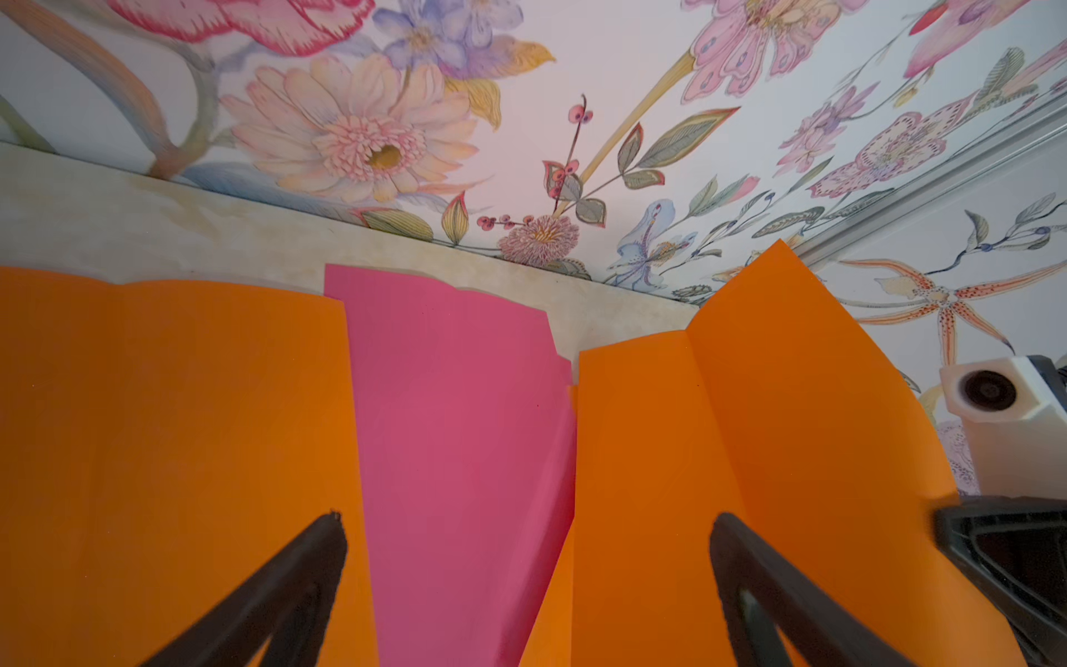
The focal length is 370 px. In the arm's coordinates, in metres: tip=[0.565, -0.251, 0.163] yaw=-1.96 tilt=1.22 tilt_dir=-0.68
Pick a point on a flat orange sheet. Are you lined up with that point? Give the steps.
Flat orange sheet: at (173, 433)
Spot straight below the gripper: (347, 580)
Gap right in the image ~ -0.093 m
Gap up in the image ~ 0.050 m
Image right, in the arm's axes = (cos(yaw), sin(yaw)) = (cos(-1.96), sin(-1.96)) = (-0.379, -0.925)
Image up, in the arm's axes = (-sin(yaw), cos(yaw)) = (0.925, -0.379)
Move = gap right * image right + gap up * image up = -0.093 * (-0.379, -0.925) + 0.050 * (0.925, -0.379) = (0.081, 0.067) m
Goal = tip + move = (0.565, -0.251) + (0.081, 0.067) = (0.646, -0.184) m
Length of the move = sqrt(0.081**2 + 0.067**2) = 0.105 m
Lined up (within 0.02 m)? 0.105 >= 0.02, so no
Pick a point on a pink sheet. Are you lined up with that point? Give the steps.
Pink sheet: at (462, 433)
Spot straight below the gripper: (347, 580)
Gap right in the image ~ 0.055 m
Gap up in the image ~ 0.085 m
Image right, in the arm's axes = (cos(yaw), sin(yaw)) = (cos(-1.96), sin(-1.96)) = (-0.379, -0.925)
Image up, in the arm's axes = (-sin(yaw), cos(yaw)) = (0.925, -0.379)
Move = gap right * image right + gap up * image up = 0.055 * (-0.379, -0.925) + 0.085 * (0.925, -0.379) = (0.058, -0.083) m
Goal = tip + move = (0.565, -0.251) + (0.058, -0.083) = (0.623, -0.334) m
Length of the move = sqrt(0.058**2 + (-0.083)**2) = 0.101 m
Lined up (within 0.02 m)? 0.101 >= 0.02, so no
